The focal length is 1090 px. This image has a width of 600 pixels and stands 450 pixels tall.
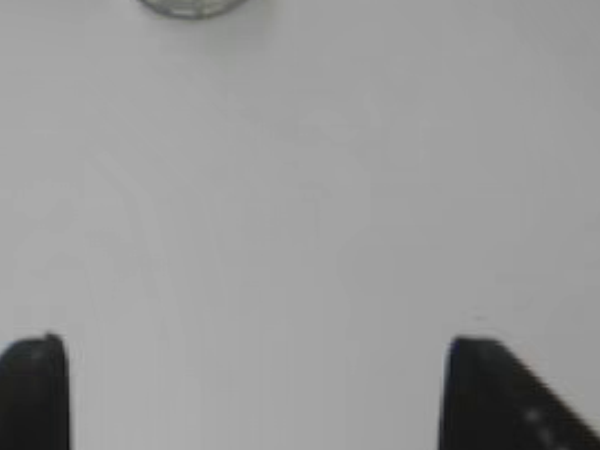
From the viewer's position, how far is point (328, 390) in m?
0.384

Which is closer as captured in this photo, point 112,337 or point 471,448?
point 471,448

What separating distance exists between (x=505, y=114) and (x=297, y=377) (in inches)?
6.06

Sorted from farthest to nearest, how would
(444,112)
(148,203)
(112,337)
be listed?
(444,112), (148,203), (112,337)

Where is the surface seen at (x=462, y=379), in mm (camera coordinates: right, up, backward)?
(16, -15, -111)

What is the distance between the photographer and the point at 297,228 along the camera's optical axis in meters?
0.424

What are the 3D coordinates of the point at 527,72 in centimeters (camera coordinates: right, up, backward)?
(9.9, 6.7, -48.1)

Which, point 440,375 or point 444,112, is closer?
point 440,375

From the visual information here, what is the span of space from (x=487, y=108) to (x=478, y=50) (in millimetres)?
35

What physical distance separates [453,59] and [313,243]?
4.72 inches

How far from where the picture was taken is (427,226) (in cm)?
42.8

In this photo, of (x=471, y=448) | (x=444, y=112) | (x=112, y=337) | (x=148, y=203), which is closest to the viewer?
(x=471, y=448)

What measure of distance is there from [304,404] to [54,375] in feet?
0.905

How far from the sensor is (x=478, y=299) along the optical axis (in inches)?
16.16

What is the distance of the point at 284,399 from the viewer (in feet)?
1.250

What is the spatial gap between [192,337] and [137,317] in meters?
0.022

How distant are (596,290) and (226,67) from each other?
17.7 centimetres

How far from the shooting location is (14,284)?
0.400m

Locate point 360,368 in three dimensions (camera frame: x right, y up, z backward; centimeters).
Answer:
(2.1, -5.0, -39.0)

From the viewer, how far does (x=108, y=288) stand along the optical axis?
1.318 ft

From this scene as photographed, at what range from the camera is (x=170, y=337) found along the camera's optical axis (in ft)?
1.284

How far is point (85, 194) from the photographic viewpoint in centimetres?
42.6
